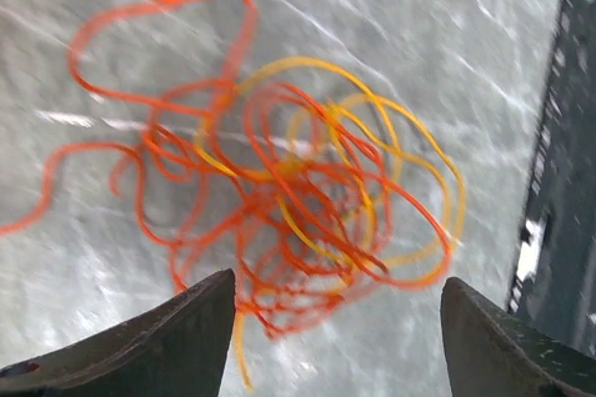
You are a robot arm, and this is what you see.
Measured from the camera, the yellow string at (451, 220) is 23.5 cm away.
